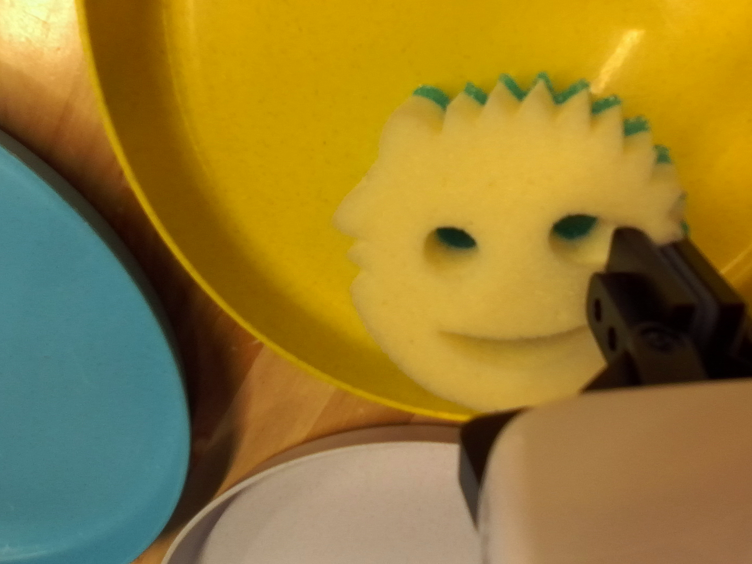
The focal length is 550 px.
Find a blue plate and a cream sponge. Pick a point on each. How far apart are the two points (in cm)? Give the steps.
Blue plate: pixel (59, 425), depth ≈ 24.0 cm
Cream sponge: pixel (484, 210), depth ≈ 15.1 cm
Gap across the image ≈ 19.3 cm
Depth gap = 24.0 - 15.1 = 8.9 cm
Distance = √(gap across the image² + depth gap²) = √(19.3² + 8.9²) = 21.3 cm
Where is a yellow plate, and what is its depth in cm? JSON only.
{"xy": [254, 86], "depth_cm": 17.8}
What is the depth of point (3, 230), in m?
0.200
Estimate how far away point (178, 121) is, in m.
0.180
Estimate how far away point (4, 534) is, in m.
0.268
